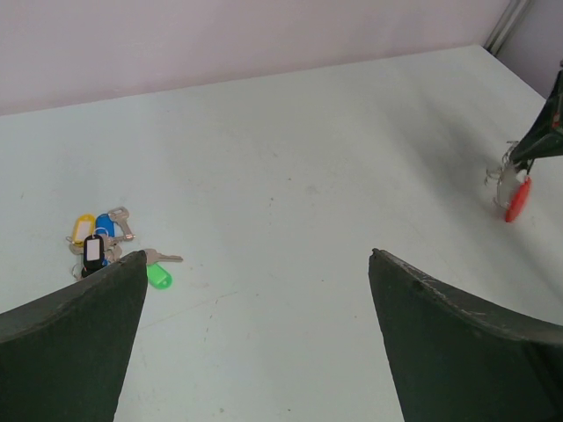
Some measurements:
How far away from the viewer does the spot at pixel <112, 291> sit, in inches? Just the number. 4.4
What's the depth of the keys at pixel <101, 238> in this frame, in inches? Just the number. 17.7
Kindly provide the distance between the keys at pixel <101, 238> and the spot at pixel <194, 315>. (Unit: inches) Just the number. 5.9
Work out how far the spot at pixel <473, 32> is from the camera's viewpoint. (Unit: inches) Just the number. 33.0
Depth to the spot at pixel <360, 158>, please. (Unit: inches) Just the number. 23.8
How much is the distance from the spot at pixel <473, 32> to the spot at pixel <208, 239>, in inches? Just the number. 29.7
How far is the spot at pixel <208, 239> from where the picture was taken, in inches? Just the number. 18.9
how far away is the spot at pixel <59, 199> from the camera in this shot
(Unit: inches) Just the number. 19.0
